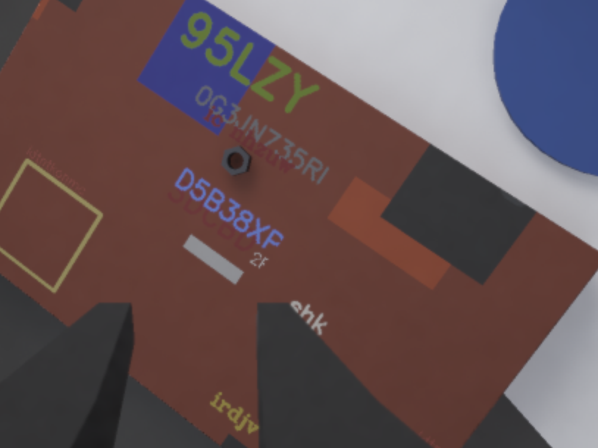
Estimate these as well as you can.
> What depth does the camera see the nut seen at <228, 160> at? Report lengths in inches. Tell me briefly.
9.0 inches from the camera.
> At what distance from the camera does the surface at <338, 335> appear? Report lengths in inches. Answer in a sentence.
It's about 9.0 inches away.
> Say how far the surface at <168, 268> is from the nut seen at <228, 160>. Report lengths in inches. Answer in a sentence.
I get 1.9 inches.
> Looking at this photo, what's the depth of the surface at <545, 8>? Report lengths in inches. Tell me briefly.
Somewhere near 9.0 inches.
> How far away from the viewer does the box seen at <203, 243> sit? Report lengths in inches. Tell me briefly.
9.2 inches, roughly.
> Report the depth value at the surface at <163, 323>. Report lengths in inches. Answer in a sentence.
The camera is 9.4 inches from the surface at <163, 323>.
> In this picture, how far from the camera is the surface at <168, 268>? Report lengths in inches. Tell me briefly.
About 9.3 inches.
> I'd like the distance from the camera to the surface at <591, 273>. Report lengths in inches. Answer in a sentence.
The depth is 8.5 inches.
